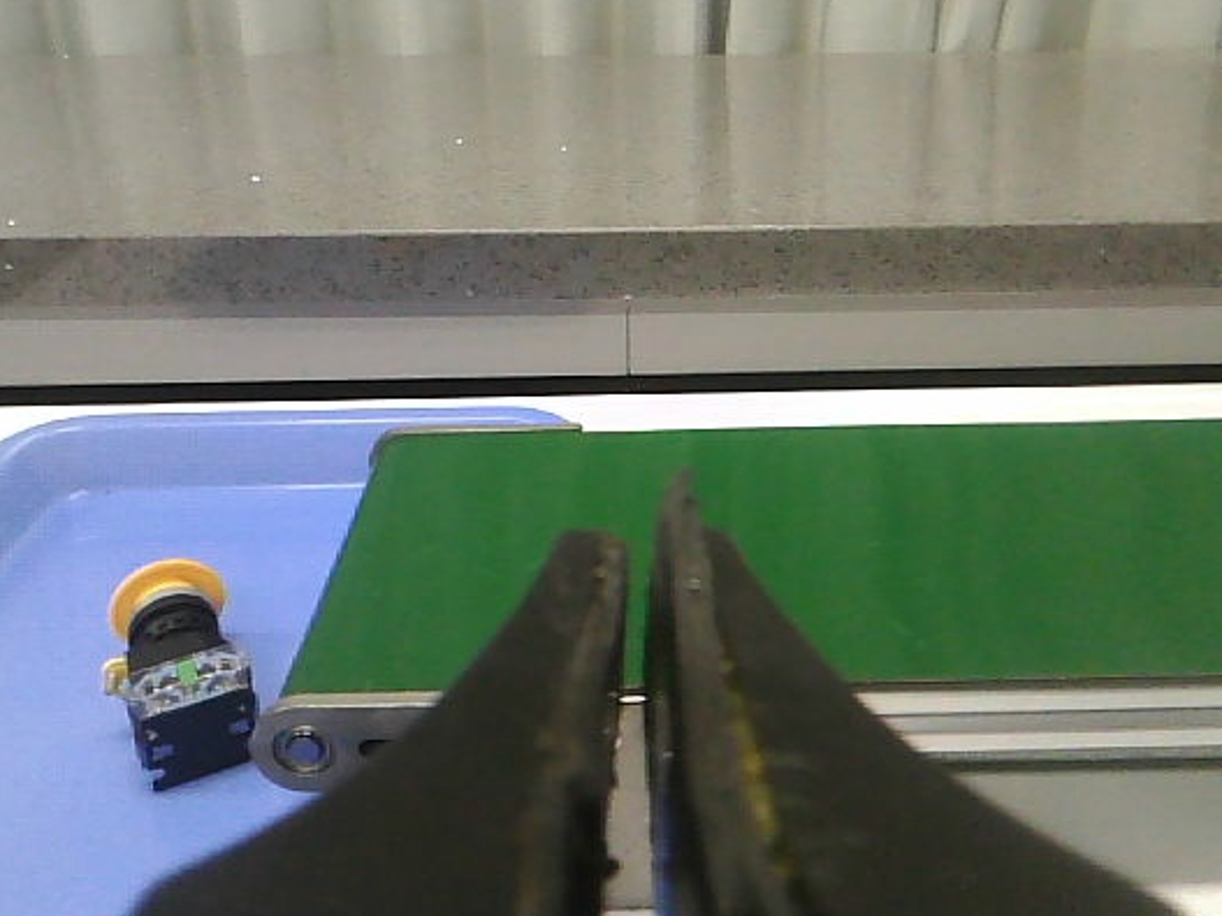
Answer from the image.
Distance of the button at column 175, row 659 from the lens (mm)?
~367 millimeters

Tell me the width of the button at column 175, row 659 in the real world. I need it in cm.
~4.2 centimeters

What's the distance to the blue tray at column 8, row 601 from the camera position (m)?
~0.447 meters

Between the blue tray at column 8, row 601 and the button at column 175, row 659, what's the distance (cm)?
~12.6 centimeters

